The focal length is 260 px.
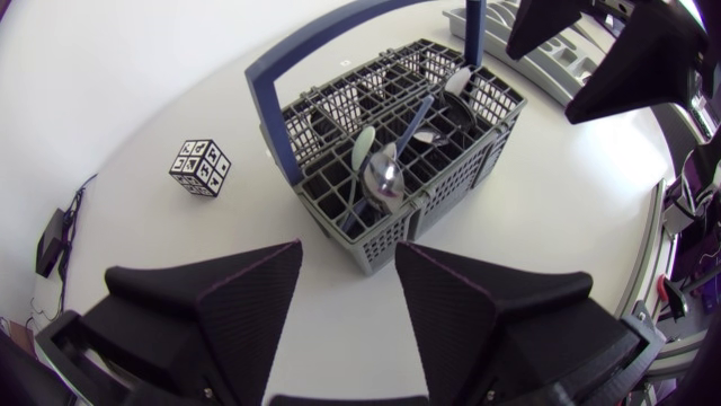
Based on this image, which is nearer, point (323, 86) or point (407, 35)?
point (323, 86)

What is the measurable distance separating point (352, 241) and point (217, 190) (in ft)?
0.89

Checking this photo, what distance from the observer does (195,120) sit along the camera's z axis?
45.4 cm

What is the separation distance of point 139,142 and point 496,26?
2.903 feet

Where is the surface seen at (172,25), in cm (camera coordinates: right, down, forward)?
(-41.2, -36.9, 40.1)

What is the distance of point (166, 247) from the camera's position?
30.7cm

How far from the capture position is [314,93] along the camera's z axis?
233 millimetres

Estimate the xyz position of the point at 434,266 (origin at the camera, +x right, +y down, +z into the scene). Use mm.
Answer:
(25, 24, 70)

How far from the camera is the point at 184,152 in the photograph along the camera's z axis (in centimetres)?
31.4

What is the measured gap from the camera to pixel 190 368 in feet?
0.10

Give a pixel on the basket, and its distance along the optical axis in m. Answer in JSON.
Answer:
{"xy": [383, 178], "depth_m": 0.150}

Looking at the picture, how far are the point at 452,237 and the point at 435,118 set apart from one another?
0.446 ft

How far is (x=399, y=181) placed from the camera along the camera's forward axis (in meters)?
0.15

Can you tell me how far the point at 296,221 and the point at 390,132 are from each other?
0.17 meters

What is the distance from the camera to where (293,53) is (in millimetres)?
112

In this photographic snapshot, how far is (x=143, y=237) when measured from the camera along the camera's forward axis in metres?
0.32

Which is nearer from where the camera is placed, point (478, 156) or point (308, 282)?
point (478, 156)

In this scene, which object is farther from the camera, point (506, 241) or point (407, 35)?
point (407, 35)
